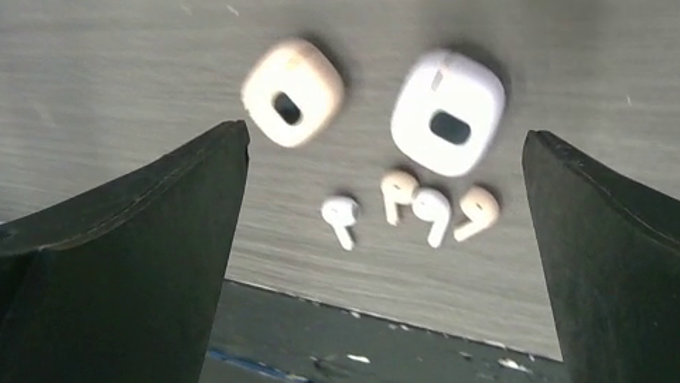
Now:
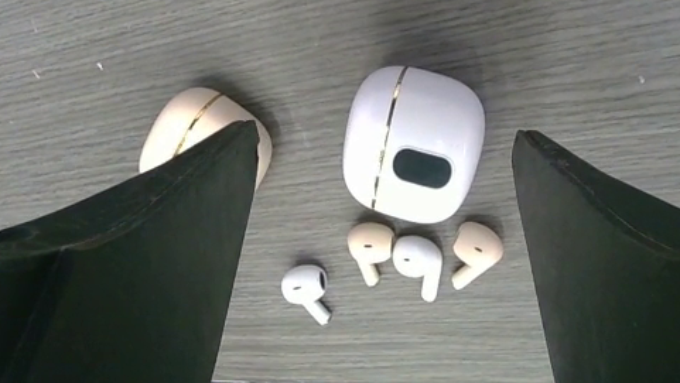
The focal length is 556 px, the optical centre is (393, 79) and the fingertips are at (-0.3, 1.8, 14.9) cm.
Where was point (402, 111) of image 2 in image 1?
[444, 85]
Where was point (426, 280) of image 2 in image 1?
[434, 226]
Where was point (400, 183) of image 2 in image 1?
[431, 136]
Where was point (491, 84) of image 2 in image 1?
[515, 80]
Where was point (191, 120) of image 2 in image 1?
[289, 65]
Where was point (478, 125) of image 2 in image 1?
[499, 107]
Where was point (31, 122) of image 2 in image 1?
[170, 42]
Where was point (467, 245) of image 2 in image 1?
[471, 201]
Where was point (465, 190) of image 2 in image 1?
[479, 154]
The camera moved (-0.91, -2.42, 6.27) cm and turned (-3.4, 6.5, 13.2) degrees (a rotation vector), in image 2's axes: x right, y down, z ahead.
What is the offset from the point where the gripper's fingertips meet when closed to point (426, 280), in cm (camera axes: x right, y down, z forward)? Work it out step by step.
Same point in image 1: (434, 226)
Lens distortion: small
With the camera's turn undone = (434, 226) rotated by (3.4, -6.5, -13.2) degrees = (399, 185)
Shift in y = 185 - 280 = -95 px
Pixels from centre = 185 - 79 = 106 px
Depth = (focal length · move down - pixels from centre · move ahead) / shift = (556 · (-2.42) - 106 · 6.27) / (-95) = (-1345.52 - 664.62) / (-95) = -2010.14 / (-95) = 21.2 cm
Right of the camera = (x - centre x) · depth / focal length = (426 - 393) · 21.2 / 556 = 1.3 cm
Down from the camera = (y - centre y) · depth / focal length = (280 - 79) · 21.2 / 556 = 7.7 cm
From the fingertips = (right, down, depth) - fingertips = (1.3, 7.7, 21.2) - (-0.3, 1.8, 14.9) = (1.6, 5.9, 6.3) cm
Is that point where the fingertips would close? no
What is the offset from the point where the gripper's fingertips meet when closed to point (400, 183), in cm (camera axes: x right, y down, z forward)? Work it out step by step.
Same point in image 1: (431, 136)
Lens distortion: small
With the camera's turn undone = (431, 136) rotated by (3.4, -6.5, -13.2) degrees = (377, 100)
Shift in y = 100 - 183 = -83 px
Pixels from centre = 100 - 79 = 21 px
Depth = (focal length · move down - pixels from centre · move ahead) / shift = (556 · (-2.42) - 21 · 6.27) / (-83) = (-1345.52 - 131.67) / (-83) = -1477.19 / (-83) = 17.8 cm
Right of the camera = (x - centre x) · depth / focal length = (400 - 393) · 17.8 / 556 = 0.2 cm
Down from the camera = (y - centre y) · depth / focal length = (183 - 79) · 17.8 / 556 = 3.3 cm
From the fingertips = (right, down, depth) - fingertips = (0.2, 3.3, 17.8) - (-0.3, 1.8, 14.9) = (0.5, 1.5, 2.9) cm
Is that point where the fingertips would close? no
